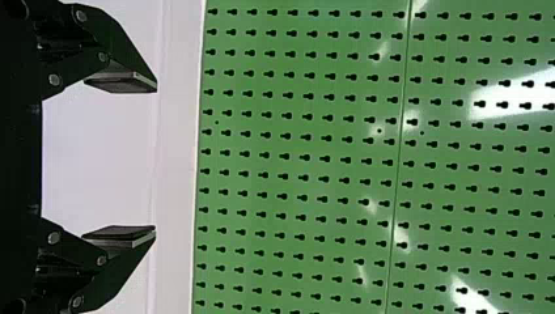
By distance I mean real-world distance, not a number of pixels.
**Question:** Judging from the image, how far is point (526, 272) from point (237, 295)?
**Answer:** I get 69.6 cm.

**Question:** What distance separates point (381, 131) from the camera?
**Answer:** It's about 68.0 cm away.

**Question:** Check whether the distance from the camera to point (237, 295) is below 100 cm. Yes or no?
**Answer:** Yes.

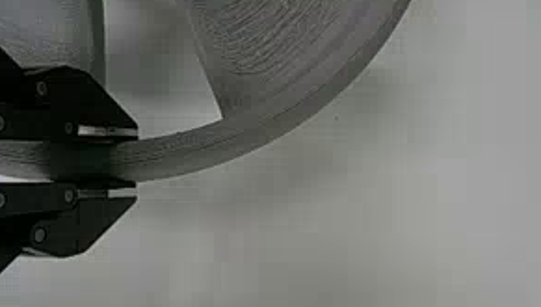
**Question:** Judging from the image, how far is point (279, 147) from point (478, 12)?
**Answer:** I get 18.7 cm.

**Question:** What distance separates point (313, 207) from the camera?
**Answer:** It's about 26.4 cm away.

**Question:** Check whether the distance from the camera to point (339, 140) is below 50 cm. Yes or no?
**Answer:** Yes.

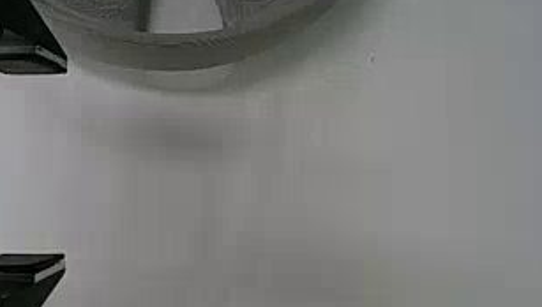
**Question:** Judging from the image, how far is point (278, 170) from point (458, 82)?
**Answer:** I get 14.4 cm.

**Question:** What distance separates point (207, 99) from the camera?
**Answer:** It's about 24.5 cm away.

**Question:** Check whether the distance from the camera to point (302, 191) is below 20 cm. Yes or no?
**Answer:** No.

